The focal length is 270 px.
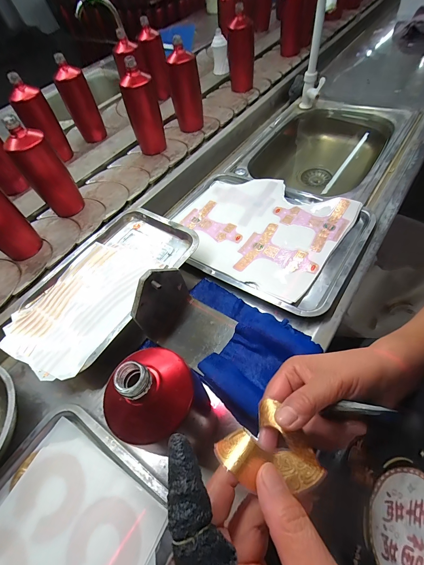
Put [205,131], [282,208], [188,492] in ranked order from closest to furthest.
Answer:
1. [188,492]
2. [282,208]
3. [205,131]

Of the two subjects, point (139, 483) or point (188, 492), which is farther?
point (139, 483)

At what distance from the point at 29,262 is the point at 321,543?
25.72 inches

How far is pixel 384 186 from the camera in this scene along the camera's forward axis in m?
0.574

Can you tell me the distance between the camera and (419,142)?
0.665 meters

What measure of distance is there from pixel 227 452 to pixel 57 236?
1.989 feet

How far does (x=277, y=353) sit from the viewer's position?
14.36 inches

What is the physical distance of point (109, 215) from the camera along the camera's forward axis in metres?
0.616

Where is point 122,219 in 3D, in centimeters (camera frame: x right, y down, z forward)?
(-18.8, -13.3, 56.4)

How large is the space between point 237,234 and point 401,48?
1.252 metres

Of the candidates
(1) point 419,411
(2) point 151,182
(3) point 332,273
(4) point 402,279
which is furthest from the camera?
(4) point 402,279

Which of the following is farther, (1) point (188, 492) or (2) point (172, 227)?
(2) point (172, 227)

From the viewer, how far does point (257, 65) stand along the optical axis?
3.474 ft

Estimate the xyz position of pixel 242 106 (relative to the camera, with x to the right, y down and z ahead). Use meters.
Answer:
(0.100, -0.572, 0.879)

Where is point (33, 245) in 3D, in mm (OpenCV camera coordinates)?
(-385, -79, 582)

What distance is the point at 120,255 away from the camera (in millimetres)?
510

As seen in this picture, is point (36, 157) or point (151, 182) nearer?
point (36, 157)

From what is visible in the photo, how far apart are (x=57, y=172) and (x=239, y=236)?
16.32 inches

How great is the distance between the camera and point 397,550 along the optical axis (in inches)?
8.12

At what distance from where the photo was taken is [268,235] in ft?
1.776

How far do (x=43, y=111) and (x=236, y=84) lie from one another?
0.613 meters

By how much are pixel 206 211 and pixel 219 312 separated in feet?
0.855

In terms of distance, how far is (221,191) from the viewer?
63.9 cm
